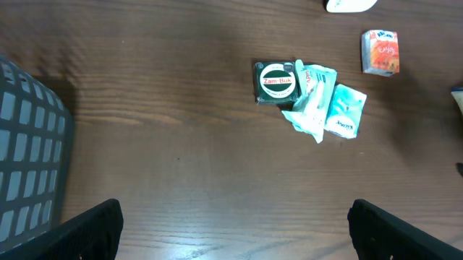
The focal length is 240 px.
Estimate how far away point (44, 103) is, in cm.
25.9
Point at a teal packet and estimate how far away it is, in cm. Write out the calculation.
Location: (348, 103)
Endpoints: (339, 135), (351, 89)
Size in the image = √((351 - 339)² + (135 - 89)²) = 48 px
Real size ≈ 7.7 cm
Distance = focal length × real size / size in the image = 240 × 7.7 / 48 = 38.5 cm
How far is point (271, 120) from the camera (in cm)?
37.8
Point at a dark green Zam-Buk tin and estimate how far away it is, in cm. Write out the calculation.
Location: (277, 89)
Endpoints: (255, 83), (296, 83)
Size in the image = 296 - 255 = 41 px
Real size ≈ 6.4 cm
Distance = focal length × real size / size in the image = 240 × 6.4 / 41 = 37.5 cm
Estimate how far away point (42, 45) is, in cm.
36.0
